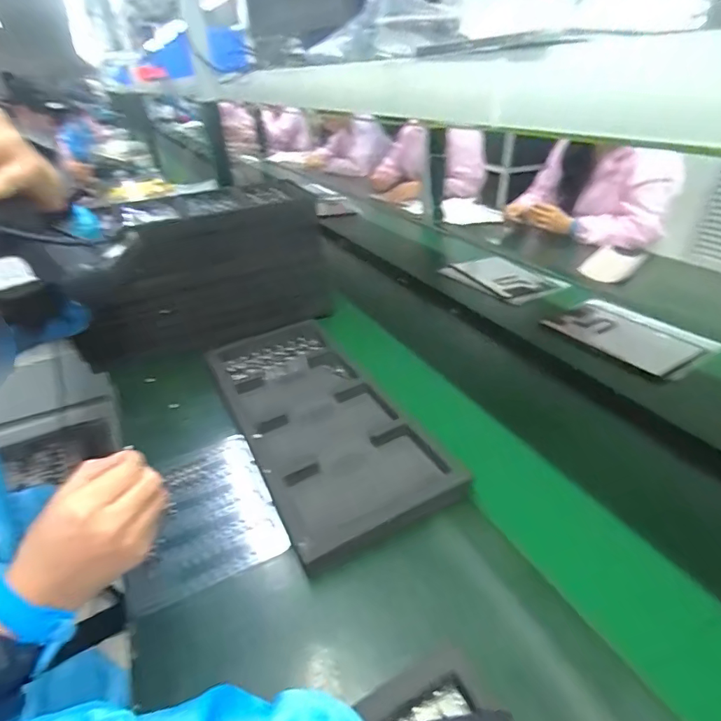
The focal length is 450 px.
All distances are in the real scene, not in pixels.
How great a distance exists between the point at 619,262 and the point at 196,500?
117.3 centimetres

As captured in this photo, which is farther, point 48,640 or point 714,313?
point 714,313

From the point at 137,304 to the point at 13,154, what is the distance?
0.495 metres

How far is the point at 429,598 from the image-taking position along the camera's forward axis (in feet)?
1.467

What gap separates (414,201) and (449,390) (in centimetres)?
132.7

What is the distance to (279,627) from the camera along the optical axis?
447 millimetres

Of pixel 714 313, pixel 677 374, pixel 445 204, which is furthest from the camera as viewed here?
pixel 445 204

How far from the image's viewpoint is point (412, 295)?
1120mm

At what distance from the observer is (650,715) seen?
360mm

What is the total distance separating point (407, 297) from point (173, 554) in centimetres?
79.0

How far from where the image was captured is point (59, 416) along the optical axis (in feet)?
3.502

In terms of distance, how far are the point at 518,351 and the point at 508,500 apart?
0.398 m

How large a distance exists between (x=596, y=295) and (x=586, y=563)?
0.695m

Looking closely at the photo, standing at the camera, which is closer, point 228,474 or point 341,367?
point 228,474

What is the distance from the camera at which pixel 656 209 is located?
4.371 feet

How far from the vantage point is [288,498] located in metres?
0.555

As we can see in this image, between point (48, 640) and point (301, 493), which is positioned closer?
point (48, 640)

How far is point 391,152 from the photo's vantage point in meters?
2.336

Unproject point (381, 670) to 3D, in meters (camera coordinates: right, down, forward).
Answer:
(0.019, 0.282, 0.409)

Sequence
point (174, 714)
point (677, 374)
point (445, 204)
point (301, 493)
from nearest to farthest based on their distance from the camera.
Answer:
point (174, 714)
point (301, 493)
point (677, 374)
point (445, 204)

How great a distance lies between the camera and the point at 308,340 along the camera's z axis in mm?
884

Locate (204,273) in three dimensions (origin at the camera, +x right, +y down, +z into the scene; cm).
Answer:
(-29.5, -16.4, 84.9)

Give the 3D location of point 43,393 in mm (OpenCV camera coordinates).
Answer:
(-728, 75, 1032)
